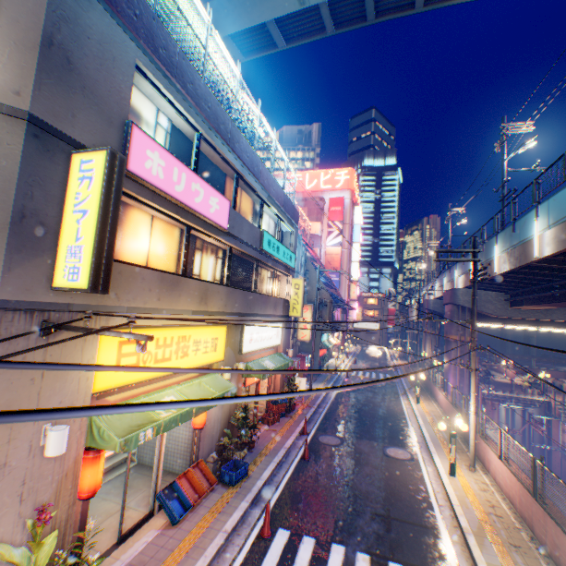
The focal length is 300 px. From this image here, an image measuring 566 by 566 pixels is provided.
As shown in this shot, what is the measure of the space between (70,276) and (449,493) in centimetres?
1333

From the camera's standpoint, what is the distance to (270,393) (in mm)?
1972

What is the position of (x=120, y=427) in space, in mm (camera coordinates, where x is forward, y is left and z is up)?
(6279, 3451, -3079)

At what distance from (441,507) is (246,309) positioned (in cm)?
993

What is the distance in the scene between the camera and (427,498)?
34.2 ft

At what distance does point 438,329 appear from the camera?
39037 millimetres

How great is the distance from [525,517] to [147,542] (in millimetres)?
11030

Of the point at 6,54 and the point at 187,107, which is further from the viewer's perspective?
the point at 187,107

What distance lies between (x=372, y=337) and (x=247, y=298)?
65645 millimetres

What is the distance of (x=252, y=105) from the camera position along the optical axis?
1260 centimetres

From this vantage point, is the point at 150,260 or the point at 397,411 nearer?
the point at 150,260

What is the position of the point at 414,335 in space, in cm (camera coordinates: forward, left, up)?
(5935, -2642, -1064)

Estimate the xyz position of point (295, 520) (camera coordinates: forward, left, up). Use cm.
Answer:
(882, -36, -712)

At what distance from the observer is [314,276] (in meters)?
31.2

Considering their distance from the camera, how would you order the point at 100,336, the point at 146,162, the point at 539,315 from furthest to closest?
the point at 539,315 > the point at 146,162 > the point at 100,336

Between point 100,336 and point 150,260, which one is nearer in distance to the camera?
point 100,336

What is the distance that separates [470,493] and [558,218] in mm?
11364

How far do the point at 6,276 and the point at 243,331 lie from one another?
9.07 meters

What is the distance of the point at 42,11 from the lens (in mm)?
4904

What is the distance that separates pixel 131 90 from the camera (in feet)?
21.7

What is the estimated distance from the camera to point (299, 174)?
185 ft

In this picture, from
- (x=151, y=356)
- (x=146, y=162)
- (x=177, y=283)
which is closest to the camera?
(x=146, y=162)

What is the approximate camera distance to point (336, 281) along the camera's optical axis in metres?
51.0
